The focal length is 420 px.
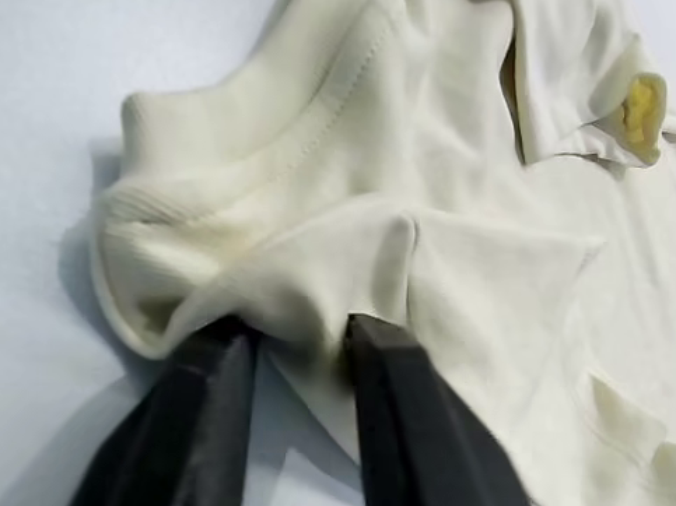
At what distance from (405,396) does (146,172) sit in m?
0.06

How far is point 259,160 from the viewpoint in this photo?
0.334 feet

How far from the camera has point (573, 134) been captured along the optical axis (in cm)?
20.6

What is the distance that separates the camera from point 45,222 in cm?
7.9

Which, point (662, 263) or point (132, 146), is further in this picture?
point (662, 263)

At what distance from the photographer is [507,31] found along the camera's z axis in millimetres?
178

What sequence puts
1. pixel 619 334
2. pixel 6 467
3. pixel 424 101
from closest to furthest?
pixel 6 467 → pixel 424 101 → pixel 619 334

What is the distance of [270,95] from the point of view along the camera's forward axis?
0.357 feet

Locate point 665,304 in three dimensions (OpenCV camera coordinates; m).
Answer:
(0.181, 0.029, 0.245)

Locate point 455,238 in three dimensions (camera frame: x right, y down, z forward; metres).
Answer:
(0.035, -0.004, 0.131)

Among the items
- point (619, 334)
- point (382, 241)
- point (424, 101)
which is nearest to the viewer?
point (382, 241)

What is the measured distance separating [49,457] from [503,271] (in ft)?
0.44

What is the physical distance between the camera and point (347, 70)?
0.12 meters

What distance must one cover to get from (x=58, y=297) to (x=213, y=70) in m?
0.07

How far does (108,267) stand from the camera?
76 millimetres

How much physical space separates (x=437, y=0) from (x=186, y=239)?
13.0 centimetres

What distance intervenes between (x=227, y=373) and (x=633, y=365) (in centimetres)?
22.0

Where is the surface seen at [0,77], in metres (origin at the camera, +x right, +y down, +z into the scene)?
(-0.065, -0.034, 0.082)

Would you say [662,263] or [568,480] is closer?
[568,480]

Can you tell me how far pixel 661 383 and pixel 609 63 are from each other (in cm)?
16.1

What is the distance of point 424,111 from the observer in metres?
0.15

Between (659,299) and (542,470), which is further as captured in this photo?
(659,299)

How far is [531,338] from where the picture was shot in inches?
6.05
